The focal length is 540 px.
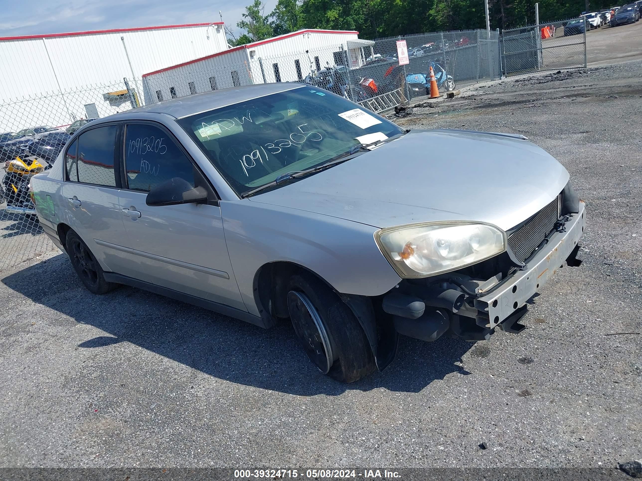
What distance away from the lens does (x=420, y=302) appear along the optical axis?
2.69 m

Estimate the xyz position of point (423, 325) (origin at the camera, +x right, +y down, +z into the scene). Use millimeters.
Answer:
(524, 437, 2750)

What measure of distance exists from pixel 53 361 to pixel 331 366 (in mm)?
2515

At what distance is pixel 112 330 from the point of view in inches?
185

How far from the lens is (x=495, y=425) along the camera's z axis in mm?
2678

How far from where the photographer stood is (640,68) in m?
16.3

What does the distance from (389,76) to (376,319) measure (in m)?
16.0

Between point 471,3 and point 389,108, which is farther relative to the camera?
point 471,3

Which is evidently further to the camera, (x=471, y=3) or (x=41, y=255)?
(x=471, y=3)

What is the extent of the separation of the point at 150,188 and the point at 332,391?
205cm

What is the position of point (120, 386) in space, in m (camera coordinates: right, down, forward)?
(-1.40, 1.02, 3.76)

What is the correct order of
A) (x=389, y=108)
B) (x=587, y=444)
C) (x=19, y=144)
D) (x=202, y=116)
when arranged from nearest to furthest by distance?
(x=587, y=444) → (x=202, y=116) → (x=19, y=144) → (x=389, y=108)

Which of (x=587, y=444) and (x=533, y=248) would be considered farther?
(x=533, y=248)

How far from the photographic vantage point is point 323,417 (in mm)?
2998

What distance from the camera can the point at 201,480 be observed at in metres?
2.69

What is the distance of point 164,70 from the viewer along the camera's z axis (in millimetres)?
32844

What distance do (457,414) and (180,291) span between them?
2335 millimetres

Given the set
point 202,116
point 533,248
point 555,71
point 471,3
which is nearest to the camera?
point 533,248

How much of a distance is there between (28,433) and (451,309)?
2789 mm

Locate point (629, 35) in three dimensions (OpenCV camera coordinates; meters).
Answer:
(20.40, -13.55, 35.34)

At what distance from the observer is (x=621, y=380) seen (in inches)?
111

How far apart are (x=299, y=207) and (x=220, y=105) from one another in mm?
1434

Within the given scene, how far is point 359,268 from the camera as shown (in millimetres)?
2758
